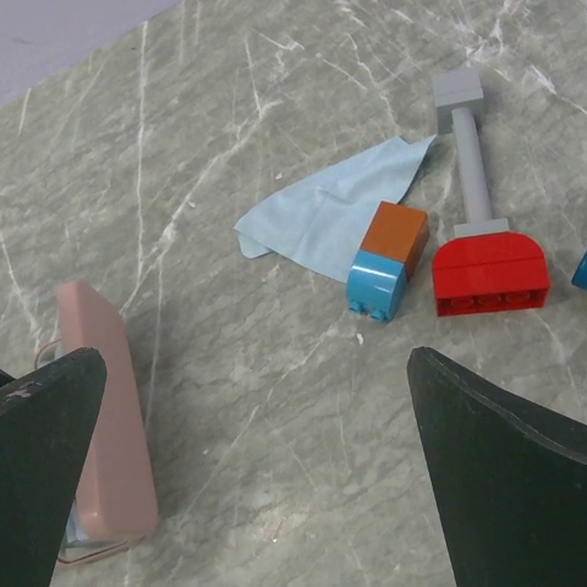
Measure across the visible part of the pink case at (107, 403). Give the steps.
True size ~ 17.0 cm
Opposite edges: (106, 301), (109, 554)
Size in the image = sqrt((109 - 106)**2 + (554 - 301)**2) = 253 px
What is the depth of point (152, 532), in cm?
35.0
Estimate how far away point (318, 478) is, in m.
0.331
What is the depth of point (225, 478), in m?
0.349
